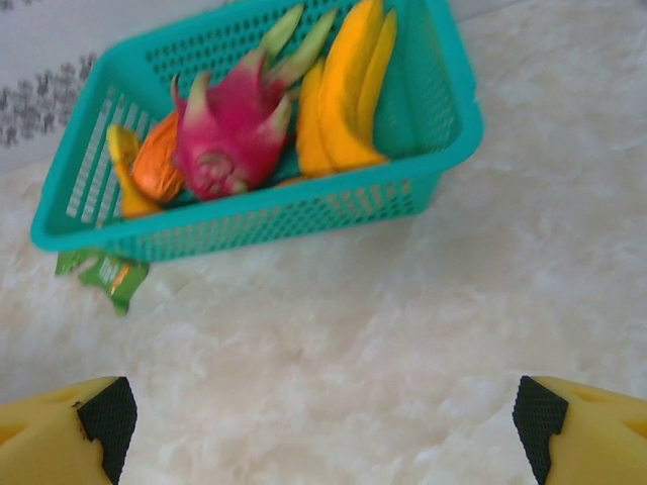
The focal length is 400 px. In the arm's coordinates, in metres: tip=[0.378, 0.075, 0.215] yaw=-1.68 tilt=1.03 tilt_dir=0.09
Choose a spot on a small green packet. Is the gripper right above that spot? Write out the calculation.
Small green packet: pixel (117, 275)
Where the gripper would land: (416, 453)
Gap right in the image ≈ -0.263 m
Gap up in the image ≈ 0.156 m
Image right, in the arm's axes = (cos(yaw), sin(yaw)) = (cos(-1.68), sin(-1.68)) = (-0.109, -0.994)
Image up, in the arm's axes = (-sin(yaw), cos(yaw)) = (0.994, -0.109)
Move = gap right × image right + gap up × image up = -0.263 × (-0.109, -0.994) + 0.156 × (0.994, -0.109) = (0.184, 0.244) m
New position = tip + move = (0.378, 0.075) + (0.184, 0.244) = (0.562, 0.319) m
Distance to move = √(0.184² + 0.244²) = 0.306 m
Lined up (within 0.02 m)? 0.306 ≥ 0.02, so no
